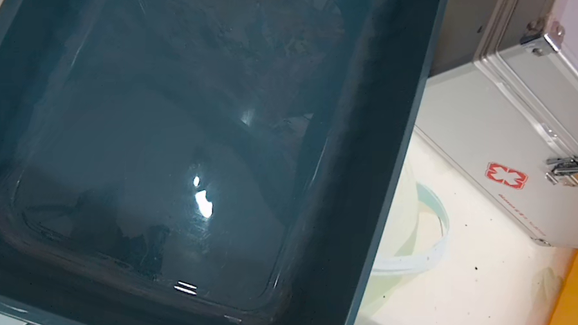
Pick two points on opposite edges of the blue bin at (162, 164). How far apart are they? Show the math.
Actual size: about 25.4 cm
Edge pixels: (2, 7), (408, 139)
Size in the image = sqrt((408 - 2)^2 + (139 - 7)^2) = 427 px
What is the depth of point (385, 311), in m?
0.38
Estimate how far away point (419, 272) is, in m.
0.40
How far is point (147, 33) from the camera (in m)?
0.31
